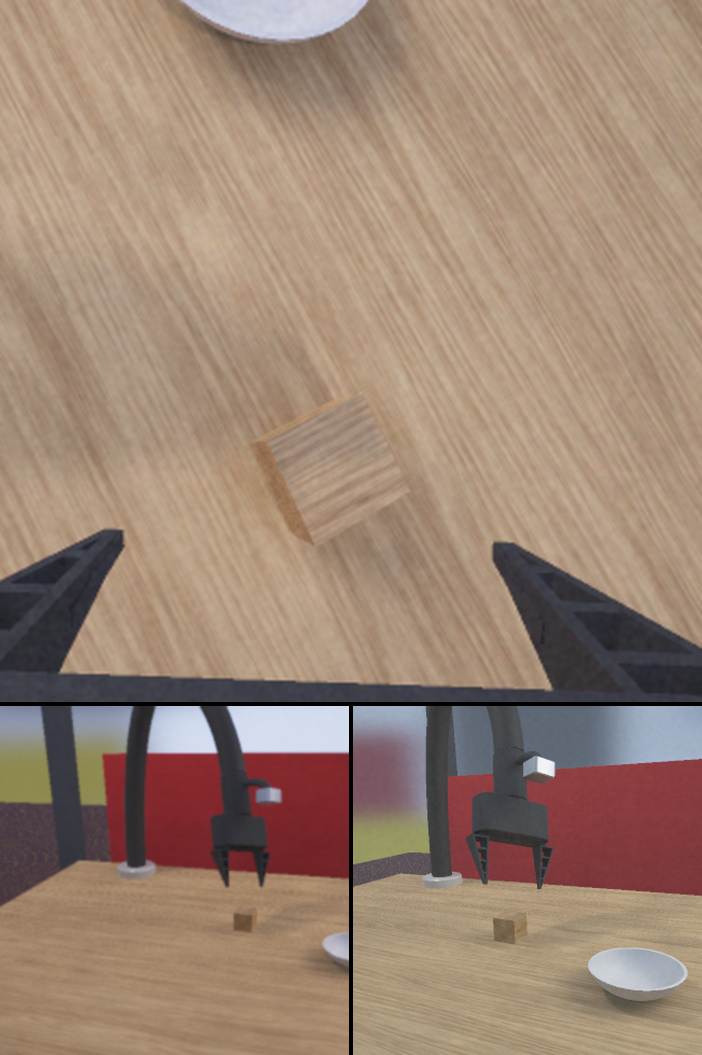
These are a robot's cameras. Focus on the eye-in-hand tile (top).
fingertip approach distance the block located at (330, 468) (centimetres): 4
